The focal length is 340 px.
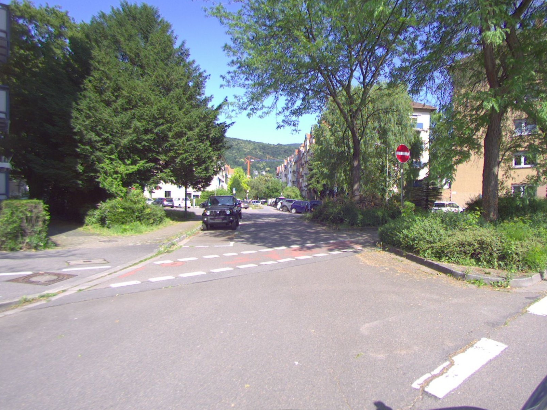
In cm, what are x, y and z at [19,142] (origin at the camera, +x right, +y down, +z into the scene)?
(-1576, -372, 2186)

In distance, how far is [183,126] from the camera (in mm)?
17161

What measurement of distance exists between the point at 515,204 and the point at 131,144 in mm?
15693

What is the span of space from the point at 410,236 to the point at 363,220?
7.06 m

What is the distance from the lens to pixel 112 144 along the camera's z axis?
1604 centimetres

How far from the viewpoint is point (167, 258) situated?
8592 mm

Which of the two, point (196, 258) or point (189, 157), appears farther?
point (189, 157)

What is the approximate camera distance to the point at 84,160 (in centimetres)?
1580

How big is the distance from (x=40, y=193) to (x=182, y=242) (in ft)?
59.5

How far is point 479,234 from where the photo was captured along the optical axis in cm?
710

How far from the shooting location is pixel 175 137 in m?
17.4

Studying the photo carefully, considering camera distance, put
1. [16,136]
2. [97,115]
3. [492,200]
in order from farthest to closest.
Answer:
[16,136], [97,115], [492,200]

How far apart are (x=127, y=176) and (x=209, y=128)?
17.0 feet

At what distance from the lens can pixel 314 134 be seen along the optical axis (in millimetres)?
42281

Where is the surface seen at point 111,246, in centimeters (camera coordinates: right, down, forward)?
(-452, 112, 973)

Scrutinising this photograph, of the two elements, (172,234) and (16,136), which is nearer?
(172,234)

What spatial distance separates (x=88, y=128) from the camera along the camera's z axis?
15.7 metres

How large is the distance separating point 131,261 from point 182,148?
386 inches

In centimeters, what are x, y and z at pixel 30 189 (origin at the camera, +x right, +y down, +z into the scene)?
(-1666, -104, 2416)

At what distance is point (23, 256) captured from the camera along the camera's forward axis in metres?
8.01

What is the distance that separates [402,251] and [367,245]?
159cm

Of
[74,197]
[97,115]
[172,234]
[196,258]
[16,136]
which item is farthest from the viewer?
[16,136]
